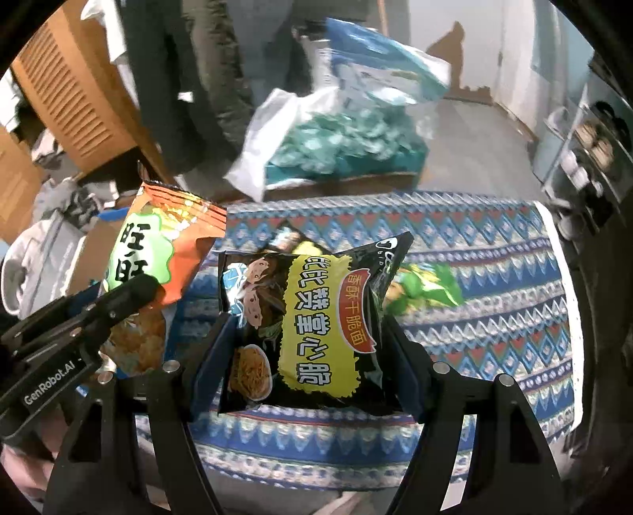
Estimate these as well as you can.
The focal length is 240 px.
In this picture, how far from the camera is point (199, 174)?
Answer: 72.6 cm
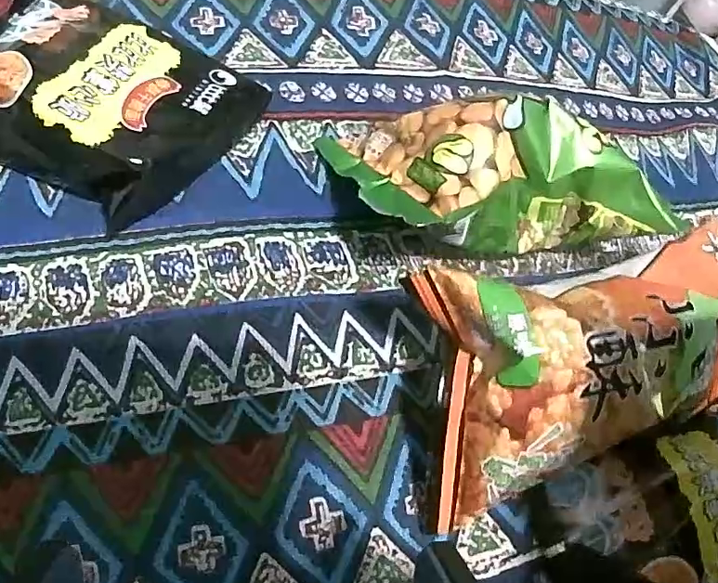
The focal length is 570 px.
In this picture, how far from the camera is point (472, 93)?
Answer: 26.0 cm
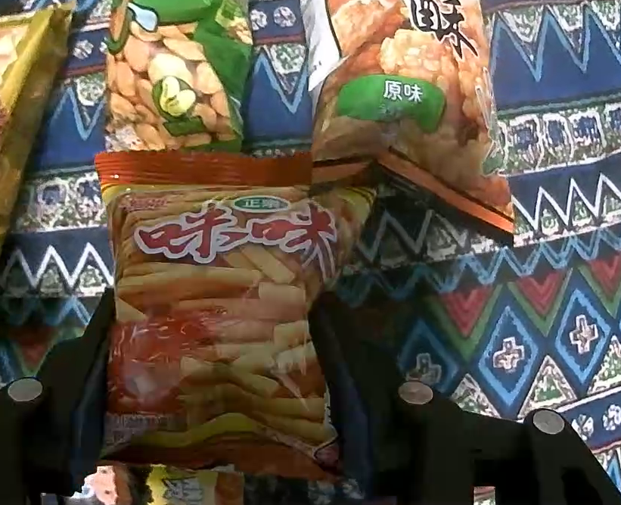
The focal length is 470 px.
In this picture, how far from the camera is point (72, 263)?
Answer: 18.1 cm
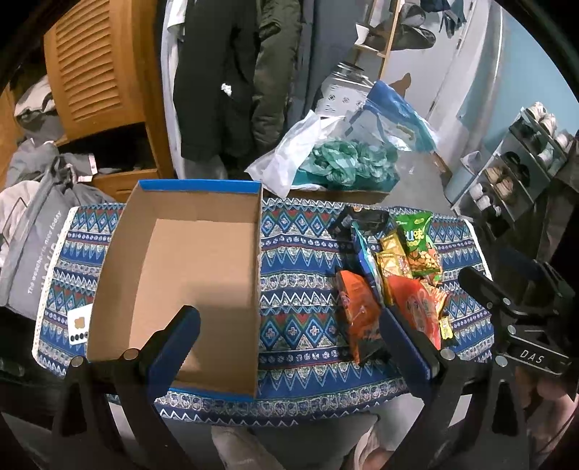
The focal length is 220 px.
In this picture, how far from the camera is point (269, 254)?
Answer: 39.5 cm
